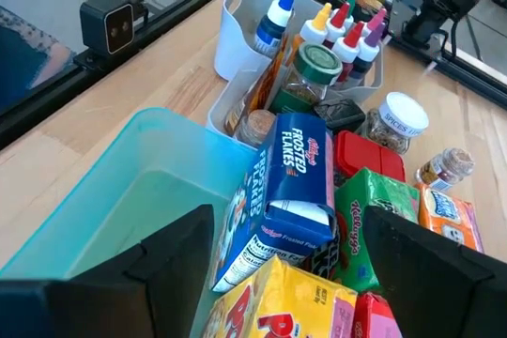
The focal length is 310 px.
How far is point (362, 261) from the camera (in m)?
0.15
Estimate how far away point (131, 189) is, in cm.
25.4
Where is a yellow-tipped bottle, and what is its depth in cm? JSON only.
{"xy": [314, 32], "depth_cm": 31.9}
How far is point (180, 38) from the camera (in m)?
0.40
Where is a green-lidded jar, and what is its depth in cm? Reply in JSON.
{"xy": [315, 69], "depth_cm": 26.0}
